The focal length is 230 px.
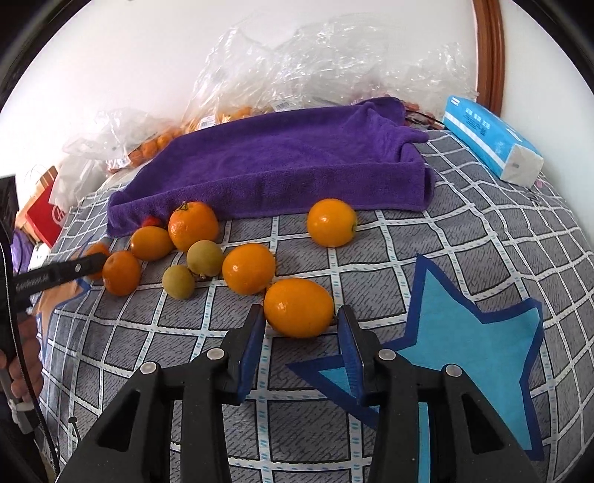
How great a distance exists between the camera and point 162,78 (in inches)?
14.02

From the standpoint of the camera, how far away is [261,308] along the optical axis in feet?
0.359

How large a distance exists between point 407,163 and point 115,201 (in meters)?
0.303

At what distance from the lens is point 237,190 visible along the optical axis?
0.579 feet

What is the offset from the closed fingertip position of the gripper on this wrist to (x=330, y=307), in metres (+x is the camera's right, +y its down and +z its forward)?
(0.014, -0.010, -0.019)

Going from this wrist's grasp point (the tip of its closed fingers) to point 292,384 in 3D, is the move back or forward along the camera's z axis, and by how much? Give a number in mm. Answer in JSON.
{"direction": "back", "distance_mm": 31}

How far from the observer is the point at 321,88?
30.4 cm

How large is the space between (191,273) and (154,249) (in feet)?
0.180

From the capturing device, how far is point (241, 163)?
26.5 centimetres

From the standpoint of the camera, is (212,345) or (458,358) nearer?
(458,358)

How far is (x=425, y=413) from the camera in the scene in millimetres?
78

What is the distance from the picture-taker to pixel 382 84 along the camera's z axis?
29.0 cm

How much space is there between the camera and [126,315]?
13.7 cm

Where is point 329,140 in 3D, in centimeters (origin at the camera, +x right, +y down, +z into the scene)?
(3.8, -14.7, 27.3)

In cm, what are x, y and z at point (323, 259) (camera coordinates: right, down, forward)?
(1.5, 0.4, 15.4)

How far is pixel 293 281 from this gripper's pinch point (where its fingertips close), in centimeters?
2.7

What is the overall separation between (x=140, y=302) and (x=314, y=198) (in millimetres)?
164

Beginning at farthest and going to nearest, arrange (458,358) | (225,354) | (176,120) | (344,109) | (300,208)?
(176,120), (344,109), (300,208), (458,358), (225,354)

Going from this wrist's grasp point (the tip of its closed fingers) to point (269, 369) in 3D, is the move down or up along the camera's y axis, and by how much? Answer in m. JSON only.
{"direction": "down", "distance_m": 0.023}

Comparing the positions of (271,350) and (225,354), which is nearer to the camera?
(225,354)

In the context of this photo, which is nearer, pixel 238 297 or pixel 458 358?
pixel 458 358

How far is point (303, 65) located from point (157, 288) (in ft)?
1.242

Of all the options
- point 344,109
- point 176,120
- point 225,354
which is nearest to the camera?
point 225,354

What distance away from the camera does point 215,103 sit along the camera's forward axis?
0.359 metres

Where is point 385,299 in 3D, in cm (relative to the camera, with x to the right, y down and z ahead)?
(5.0, 2.7, 12.8)

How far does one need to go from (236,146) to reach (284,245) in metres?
0.227

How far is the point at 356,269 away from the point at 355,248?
0.060 ft
